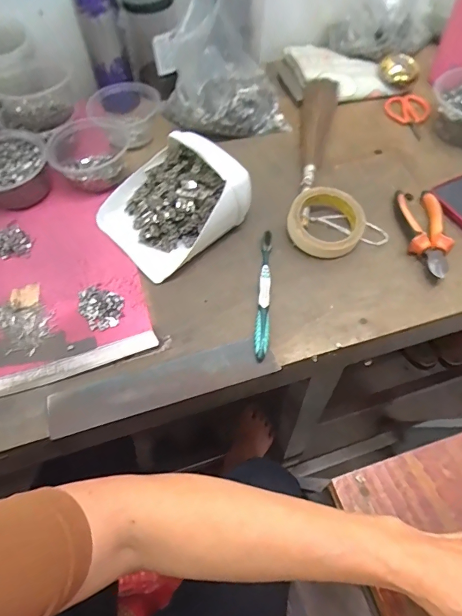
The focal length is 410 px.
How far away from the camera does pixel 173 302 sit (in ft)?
1.635

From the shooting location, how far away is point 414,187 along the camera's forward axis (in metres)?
0.592

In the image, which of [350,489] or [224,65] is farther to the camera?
[224,65]

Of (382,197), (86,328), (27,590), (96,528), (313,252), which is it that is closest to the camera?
(27,590)

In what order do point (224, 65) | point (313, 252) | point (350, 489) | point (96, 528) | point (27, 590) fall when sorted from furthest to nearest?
point (224, 65)
point (313, 252)
point (350, 489)
point (96, 528)
point (27, 590)

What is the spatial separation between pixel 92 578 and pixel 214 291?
1.044 feet

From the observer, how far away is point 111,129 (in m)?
0.679

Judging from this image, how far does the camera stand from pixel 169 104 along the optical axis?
0.664 metres

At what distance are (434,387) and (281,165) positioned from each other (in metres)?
0.713

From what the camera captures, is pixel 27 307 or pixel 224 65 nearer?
pixel 27 307

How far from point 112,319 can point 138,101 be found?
45.0cm

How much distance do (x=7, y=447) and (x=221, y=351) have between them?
0.241m

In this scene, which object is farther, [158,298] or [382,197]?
[382,197]

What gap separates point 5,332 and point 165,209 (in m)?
0.242

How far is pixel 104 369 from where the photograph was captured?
45.2cm

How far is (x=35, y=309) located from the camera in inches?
19.23

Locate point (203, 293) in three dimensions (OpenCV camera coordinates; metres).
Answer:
(-0.034, -0.018, 0.506)

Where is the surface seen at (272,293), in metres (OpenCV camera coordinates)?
(0.050, -0.018, 0.492)

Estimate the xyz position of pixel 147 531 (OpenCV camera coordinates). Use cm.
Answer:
(-6.0, 15.9, 28.9)

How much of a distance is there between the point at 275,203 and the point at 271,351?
0.816 feet

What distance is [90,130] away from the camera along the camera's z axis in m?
0.667

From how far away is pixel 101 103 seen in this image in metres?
0.669

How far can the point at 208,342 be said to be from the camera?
0.470 meters
